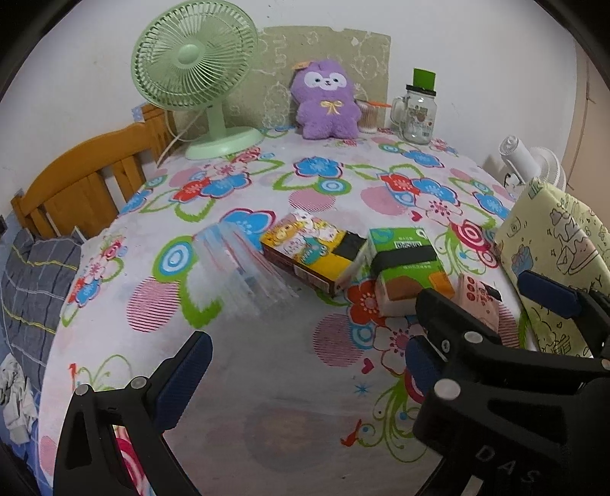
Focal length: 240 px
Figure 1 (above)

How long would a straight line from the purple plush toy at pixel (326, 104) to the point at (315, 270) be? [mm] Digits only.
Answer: 403
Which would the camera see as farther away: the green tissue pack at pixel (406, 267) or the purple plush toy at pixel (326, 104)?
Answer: purple plush toy
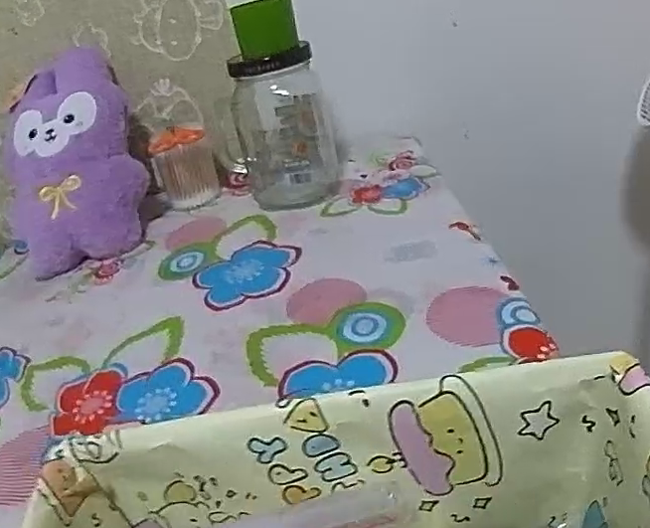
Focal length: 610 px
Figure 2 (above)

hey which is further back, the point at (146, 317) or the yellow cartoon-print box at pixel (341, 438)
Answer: point at (146, 317)
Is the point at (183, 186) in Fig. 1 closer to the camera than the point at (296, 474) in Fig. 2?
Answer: No.
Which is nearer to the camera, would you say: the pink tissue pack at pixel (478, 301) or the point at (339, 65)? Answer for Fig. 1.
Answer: pink tissue pack at pixel (478, 301)
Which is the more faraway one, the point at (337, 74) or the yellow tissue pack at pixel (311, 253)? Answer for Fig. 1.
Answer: point at (337, 74)
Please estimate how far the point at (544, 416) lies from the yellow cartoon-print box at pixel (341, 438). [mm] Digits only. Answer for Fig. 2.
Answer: 64
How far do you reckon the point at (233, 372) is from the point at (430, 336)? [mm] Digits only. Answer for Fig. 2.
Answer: 121
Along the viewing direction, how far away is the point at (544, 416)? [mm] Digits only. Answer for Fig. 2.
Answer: 178
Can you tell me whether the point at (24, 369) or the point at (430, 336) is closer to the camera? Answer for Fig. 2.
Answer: point at (430, 336)
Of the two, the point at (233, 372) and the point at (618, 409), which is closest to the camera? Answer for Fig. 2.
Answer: point at (618, 409)
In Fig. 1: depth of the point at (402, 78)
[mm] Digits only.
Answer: 439
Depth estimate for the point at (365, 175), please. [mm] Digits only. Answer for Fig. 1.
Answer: 310
